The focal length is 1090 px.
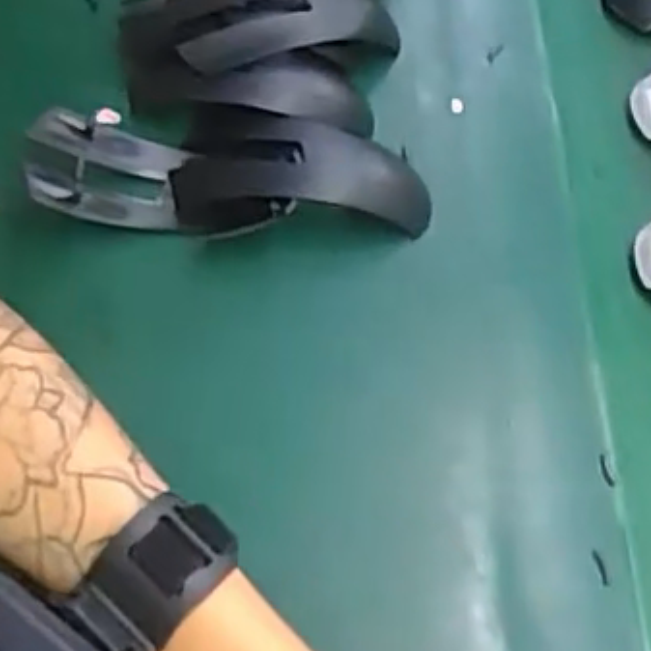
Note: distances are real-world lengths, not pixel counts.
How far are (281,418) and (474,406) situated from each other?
82 mm

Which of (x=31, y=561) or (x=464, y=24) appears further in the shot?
(x=464, y=24)

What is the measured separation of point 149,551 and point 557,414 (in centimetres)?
19.3

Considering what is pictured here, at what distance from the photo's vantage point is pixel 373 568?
1.426ft

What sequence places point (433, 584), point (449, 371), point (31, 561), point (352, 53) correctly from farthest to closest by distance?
point (352, 53) > point (449, 371) > point (433, 584) > point (31, 561)

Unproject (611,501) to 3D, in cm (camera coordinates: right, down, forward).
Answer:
(11.6, 7.1, 45.7)

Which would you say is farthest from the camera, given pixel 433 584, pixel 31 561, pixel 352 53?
pixel 352 53

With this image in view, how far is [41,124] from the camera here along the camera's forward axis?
48.9 centimetres

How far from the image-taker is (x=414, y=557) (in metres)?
0.44

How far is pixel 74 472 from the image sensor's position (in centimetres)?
38.0

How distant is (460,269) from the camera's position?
51.1cm

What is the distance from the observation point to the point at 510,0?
580 mm

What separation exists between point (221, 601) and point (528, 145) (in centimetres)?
29.5

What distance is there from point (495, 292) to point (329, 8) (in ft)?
0.53

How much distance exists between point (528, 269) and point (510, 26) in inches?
5.78

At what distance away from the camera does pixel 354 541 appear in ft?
1.44

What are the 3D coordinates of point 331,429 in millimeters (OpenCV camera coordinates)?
(2, 43, 461)

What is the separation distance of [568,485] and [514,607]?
0.06 meters

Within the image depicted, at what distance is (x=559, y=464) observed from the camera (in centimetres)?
46.1

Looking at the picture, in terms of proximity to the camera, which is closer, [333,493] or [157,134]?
[333,493]

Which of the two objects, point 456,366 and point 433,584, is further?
point 456,366

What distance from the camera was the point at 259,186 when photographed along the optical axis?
0.49 meters

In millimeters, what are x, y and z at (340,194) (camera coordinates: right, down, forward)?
(7, -59, 486)
